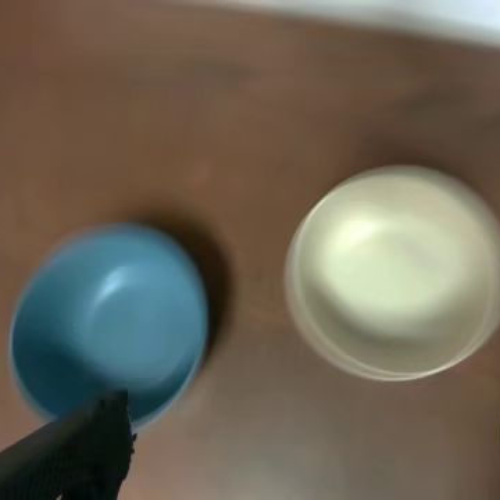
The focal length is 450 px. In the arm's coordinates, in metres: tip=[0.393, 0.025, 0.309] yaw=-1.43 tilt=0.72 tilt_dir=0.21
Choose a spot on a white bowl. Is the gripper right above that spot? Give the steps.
White bowl: at (399, 268)
Going straight down, the gripper lands at: (327, 380)
Offset right in the image ≈ 0.068 m
Offset up in the image ≈ 0.100 m
Image right, in the arm's axes = (cos(yaw), sin(yaw)) = (cos(-1.43), sin(-1.43)) = (0.140, -0.990)
Image up, in the arm's axes = (-sin(yaw), cos(yaw)) = (0.990, 0.140)
Move = offset right × image right + offset up × image up = 0.068 × (0.140, -0.990) + 0.100 × (0.990, 0.140) = (0.109, -0.053) m
Target = tip + move = (0.393, 0.025) + (0.109, -0.053) = (0.502, -0.028) m
Length of the move = √(0.109² + (-0.053)²) = 0.121 m
Lined up (within 0.02 m)? 0.121 ≥ 0.02, so no
